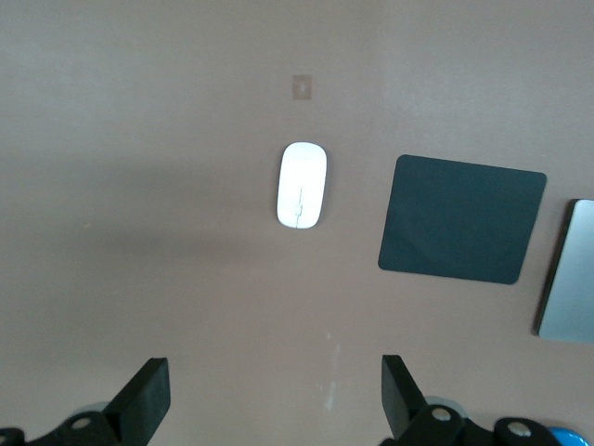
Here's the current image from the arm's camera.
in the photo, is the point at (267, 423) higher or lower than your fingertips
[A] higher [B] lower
[B]

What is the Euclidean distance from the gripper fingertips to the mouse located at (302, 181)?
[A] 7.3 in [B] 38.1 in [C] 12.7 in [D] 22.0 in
[C]

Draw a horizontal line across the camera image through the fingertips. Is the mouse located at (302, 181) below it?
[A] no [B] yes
[A]

